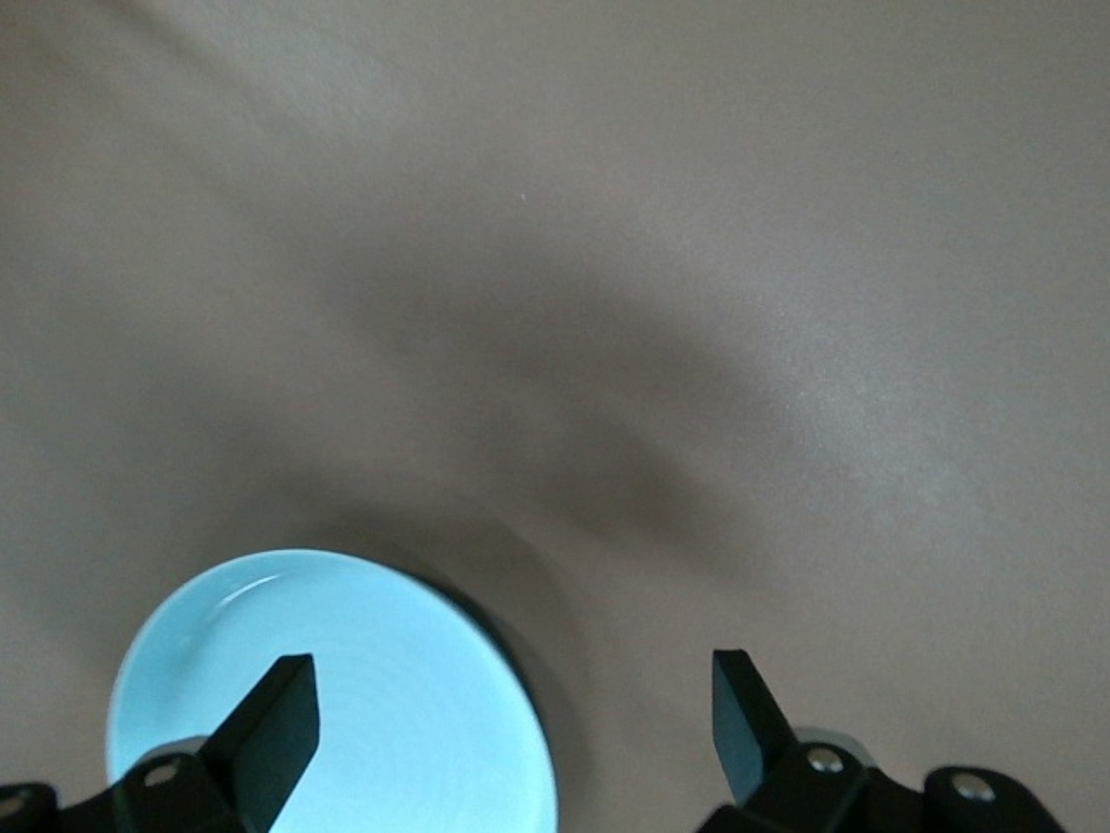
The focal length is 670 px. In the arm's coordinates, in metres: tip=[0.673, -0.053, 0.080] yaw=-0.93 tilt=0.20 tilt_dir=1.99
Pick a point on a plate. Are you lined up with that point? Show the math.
Plate: at (434, 745)
Going straight down, the gripper lands at: (570, 569)
Offset right in the picture ≈ -0.052 m
Offset up in the picture ≈ -0.070 m
Picture right, in the arm's axes = (cos(yaw), sin(yaw)) = (cos(-0.93), sin(-0.93)) = (0.598, -0.802)
Picture up, in the arm's axes = (-sin(yaw), cos(yaw)) = (0.802, 0.598)
Move = offset right · picture right + offset up · picture up = -0.052 · (0.598, -0.802) + (-0.070) · (0.802, 0.598) = (-0.087, 0.000) m
Goal = tip + move = (0.673, -0.053) + (-0.087, 0.000) = (0.586, -0.053) m
Distance to move = √((-0.087)² + 0.000²) = 0.087 m
Lined up (within 0.02 m)? 0.087 ≥ 0.02, so no
